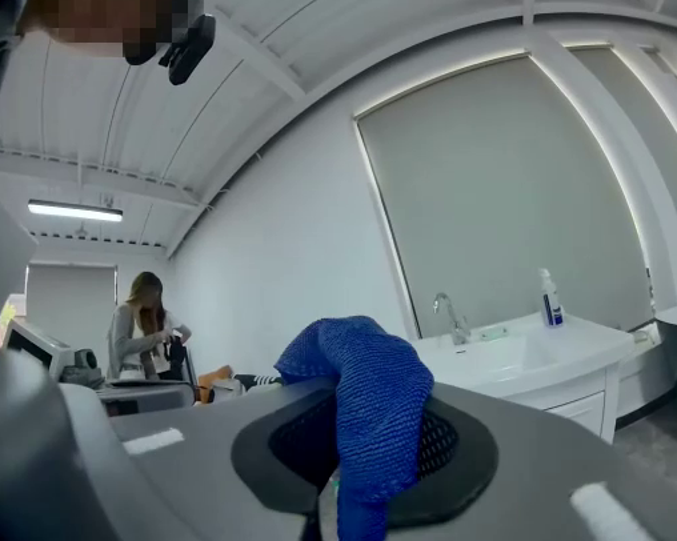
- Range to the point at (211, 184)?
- Depth: 2.18 metres.
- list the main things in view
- blue fabric, grey surface, sink with faucet, pump bottle, window blinds, ceiling light, person
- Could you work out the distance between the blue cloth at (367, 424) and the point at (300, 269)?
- Best guess: 1.44 metres.
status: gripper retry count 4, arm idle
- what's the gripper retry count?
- 4
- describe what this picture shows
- A wide-angle view of a white room with blue textured fabric up close over a grey surface, a sink on the right and a long-haired person standing in the back left.
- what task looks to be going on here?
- handling a piece of fabric, possibly picking or placing it
